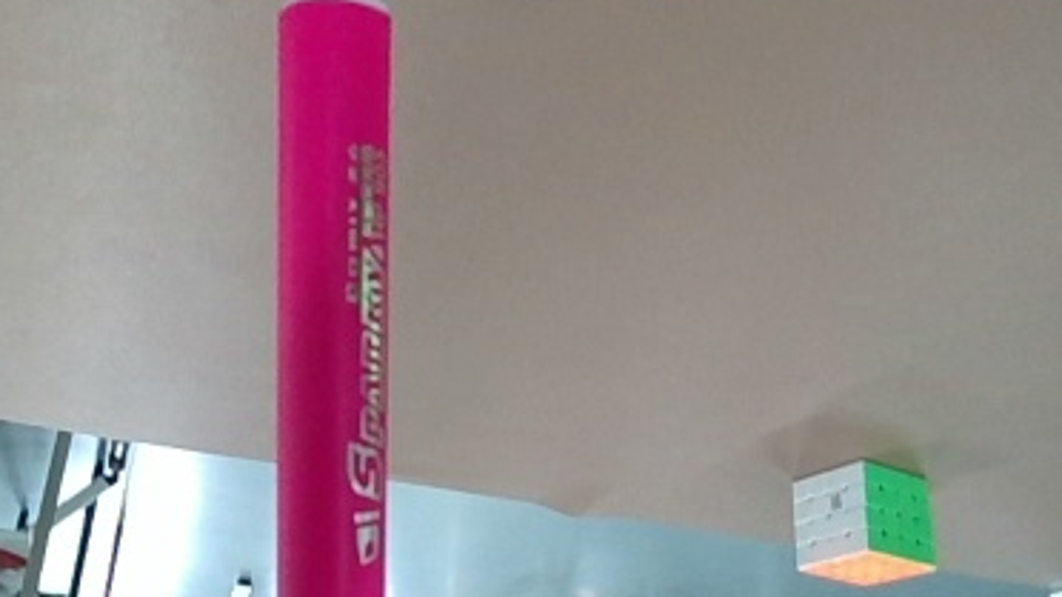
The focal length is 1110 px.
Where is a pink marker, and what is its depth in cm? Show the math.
Position in the image: (335, 24)
Edge pixels: (277, 463), (385, 464)
Size in pixels = √((385 − 277)² + (464 − 463)²) = 108 px
Actual size ≈ 1.4 cm
Distance from the camera = focal length × actual size / size in pixels = 1110 × 1.4 / 108 = 14.4 cm
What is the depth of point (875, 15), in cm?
33.3
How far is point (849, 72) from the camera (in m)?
0.357
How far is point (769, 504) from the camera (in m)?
0.785
